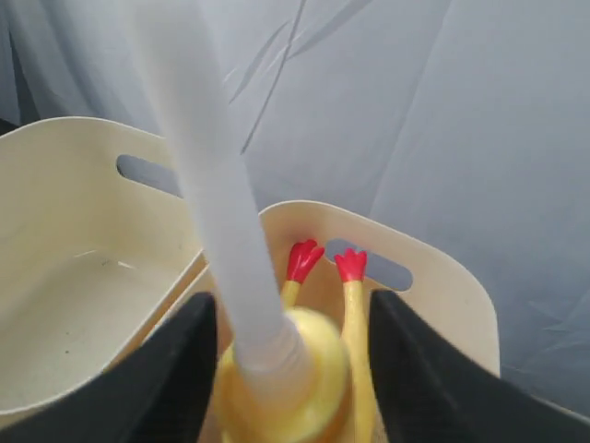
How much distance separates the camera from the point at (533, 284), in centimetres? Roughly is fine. 51 centimetres
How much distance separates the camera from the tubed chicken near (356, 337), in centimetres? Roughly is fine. 32 centimetres
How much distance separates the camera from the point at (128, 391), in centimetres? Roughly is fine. 7 centimetres
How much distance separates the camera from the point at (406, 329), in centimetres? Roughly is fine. 9 centimetres
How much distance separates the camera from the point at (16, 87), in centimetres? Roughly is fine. 88 centimetres
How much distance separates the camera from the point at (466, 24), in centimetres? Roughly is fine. 40 centimetres
